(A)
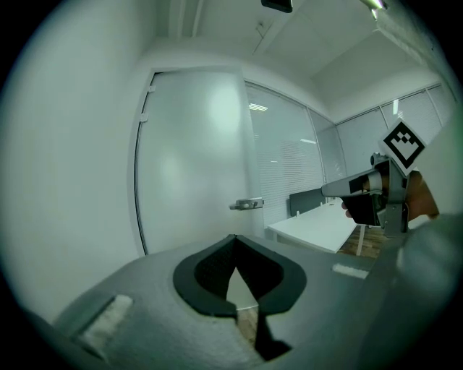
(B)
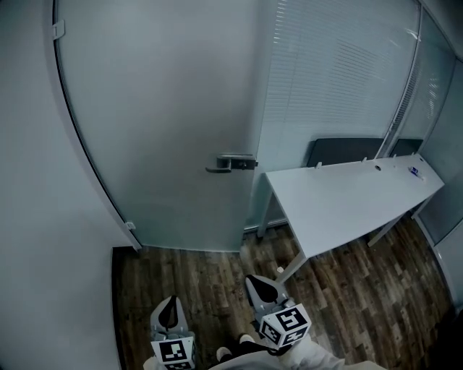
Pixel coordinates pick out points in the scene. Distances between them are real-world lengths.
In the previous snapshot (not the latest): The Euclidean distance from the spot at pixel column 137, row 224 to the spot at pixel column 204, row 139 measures 78.8 cm.
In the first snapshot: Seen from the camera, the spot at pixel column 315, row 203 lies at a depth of 112.0 cm.
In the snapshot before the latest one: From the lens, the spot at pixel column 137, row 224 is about 57.1 cm away.
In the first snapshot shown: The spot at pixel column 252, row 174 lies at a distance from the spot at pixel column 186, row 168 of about 52.5 cm.
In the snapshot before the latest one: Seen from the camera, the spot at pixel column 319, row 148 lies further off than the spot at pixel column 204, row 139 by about 50.3 cm.
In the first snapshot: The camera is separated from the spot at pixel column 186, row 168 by 74.7 cm.
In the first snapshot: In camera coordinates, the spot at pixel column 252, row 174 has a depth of 90.8 cm.
